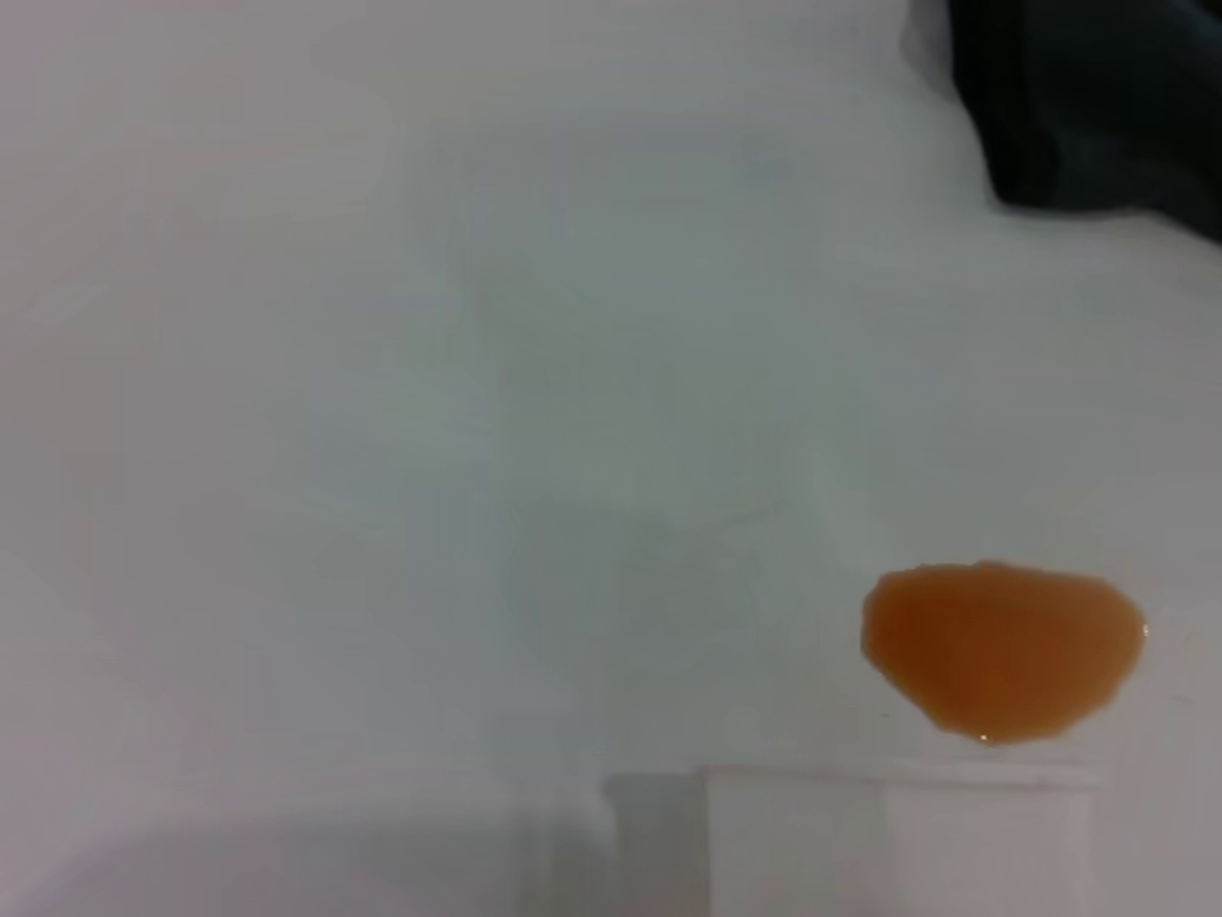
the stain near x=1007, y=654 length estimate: 6 centimeters.
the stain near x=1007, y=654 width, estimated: 4 centimeters.
